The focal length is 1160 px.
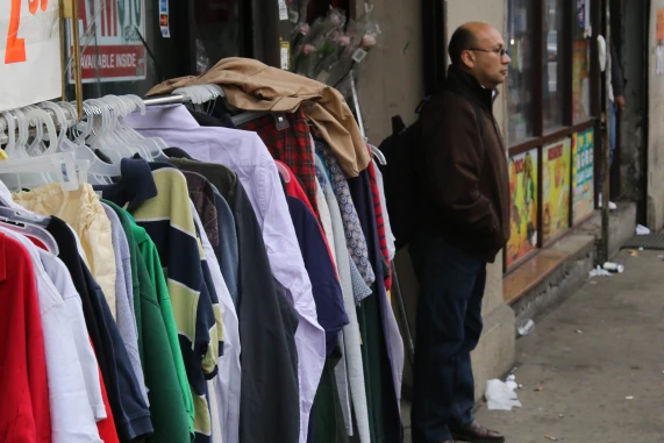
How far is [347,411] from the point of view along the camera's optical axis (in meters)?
4.14

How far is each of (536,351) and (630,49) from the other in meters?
4.77

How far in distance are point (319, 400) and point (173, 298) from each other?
1.06m

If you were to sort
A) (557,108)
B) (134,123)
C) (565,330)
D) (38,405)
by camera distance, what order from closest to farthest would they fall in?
1. (38,405)
2. (134,123)
3. (565,330)
4. (557,108)

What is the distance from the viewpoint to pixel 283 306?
3.52 metres

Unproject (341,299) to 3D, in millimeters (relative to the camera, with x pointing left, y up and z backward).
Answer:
(-30, -254, -3798)

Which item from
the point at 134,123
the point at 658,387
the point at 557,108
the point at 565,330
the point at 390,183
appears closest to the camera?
the point at 134,123

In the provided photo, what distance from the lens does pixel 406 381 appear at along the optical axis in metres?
6.28

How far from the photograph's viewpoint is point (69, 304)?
2557mm

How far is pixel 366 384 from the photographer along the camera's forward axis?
14.6 ft

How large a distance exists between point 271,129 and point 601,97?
6.79 m

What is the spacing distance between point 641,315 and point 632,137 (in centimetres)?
339

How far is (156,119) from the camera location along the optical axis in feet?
12.0

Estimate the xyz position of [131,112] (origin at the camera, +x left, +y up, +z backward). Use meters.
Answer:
(0.59, 0.32, -3.43)

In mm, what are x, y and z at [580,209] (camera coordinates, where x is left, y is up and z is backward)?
(-2210, 103, -10332)

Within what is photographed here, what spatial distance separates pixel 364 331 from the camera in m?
4.45

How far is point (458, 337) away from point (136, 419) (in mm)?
3088

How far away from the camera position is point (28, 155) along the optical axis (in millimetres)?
2965

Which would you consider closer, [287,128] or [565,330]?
[287,128]

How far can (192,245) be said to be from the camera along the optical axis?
306 cm

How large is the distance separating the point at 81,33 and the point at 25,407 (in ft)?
7.27

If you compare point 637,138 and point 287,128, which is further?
point 637,138

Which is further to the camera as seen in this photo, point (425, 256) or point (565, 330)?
point (565, 330)
